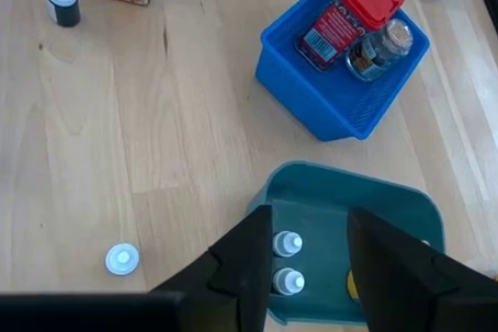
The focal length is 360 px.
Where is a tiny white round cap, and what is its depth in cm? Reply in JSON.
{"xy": [122, 258], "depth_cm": 19.6}
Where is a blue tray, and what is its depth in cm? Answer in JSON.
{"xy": [300, 88], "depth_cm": 27.8}
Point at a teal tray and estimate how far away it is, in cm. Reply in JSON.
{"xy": [312, 191], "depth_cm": 28.3}
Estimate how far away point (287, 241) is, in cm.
24.1
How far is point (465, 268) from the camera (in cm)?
6.8
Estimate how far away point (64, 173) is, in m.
0.234
